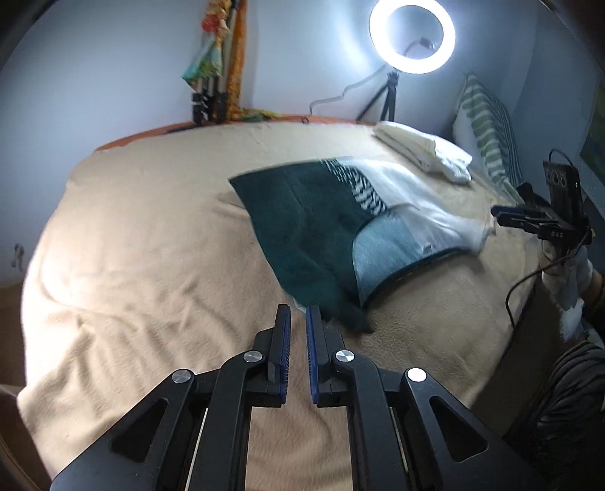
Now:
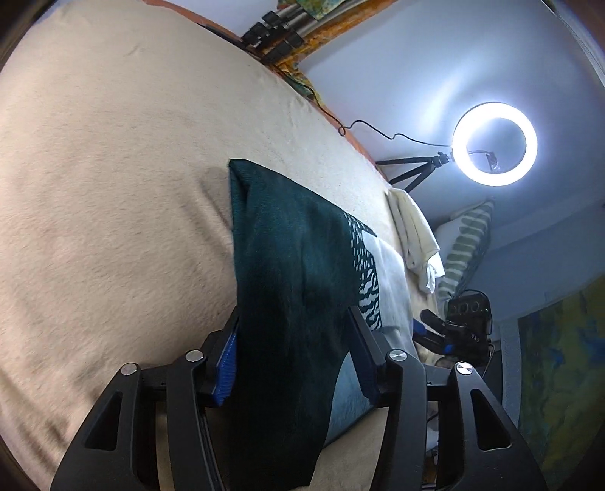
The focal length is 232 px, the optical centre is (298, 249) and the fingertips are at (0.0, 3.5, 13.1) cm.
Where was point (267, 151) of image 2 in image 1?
[248, 166]
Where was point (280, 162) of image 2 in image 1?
[260, 166]
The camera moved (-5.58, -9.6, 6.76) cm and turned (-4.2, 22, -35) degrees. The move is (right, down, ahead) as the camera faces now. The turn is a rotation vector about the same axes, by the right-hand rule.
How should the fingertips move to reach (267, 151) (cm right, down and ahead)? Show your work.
In image 1: (248, 166)
Lens distortion: small
With the camera's turn undone = (248, 166) rotated by (4.2, -22, 35) degrees = (221, 90)
Disparity in y = 90 - 151 = -61 px
Pixels from centre = 90 - 249 = -159 px
Depth = (focal length · move down - pixels from centre · move ahead) / disparity = (232 · (-9.6) - (-159) · 6.76) / (-61) = (-2227.2 - (-1074.84)) / (-61) = -1152.36 / (-61) = 18.9 cm
Right of the camera ≈ -2.8 cm
Down from the camera ≈ -8.6 cm
Offset = (right, down, depth) - fingertips = (-2.8, -8.6, 18.9) - (0.0, 3.5, 13.1) = (-2.8, -12.1, 5.8) cm
Would closing now pinch that exact spot? no
